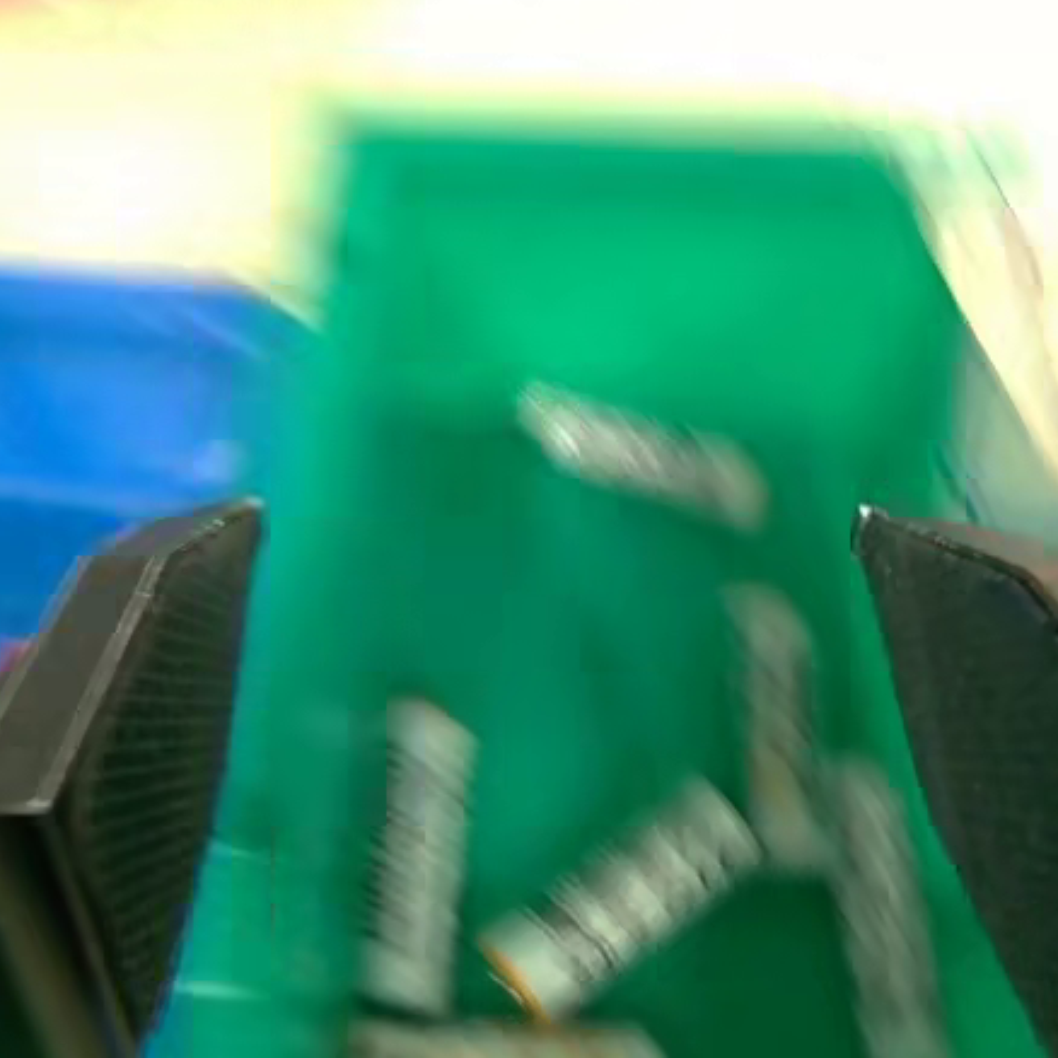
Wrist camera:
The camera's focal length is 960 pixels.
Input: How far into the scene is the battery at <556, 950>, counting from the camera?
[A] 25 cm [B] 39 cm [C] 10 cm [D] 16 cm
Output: [D]
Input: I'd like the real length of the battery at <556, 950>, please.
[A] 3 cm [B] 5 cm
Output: [B]
